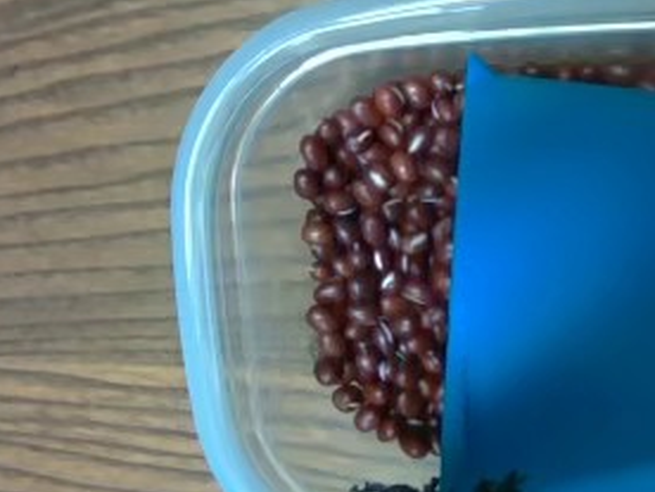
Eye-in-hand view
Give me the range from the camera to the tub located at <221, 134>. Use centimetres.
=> Roughly 14.6 centimetres.
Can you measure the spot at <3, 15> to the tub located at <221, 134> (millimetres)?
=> Roughly 130 millimetres.
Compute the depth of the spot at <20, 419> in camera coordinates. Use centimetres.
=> Roughly 26.8 centimetres.
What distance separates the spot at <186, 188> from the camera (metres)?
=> Roughly 0.150 metres.
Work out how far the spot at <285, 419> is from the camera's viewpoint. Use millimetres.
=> Roughly 234 millimetres.
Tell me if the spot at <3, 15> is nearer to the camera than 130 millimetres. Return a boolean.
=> False
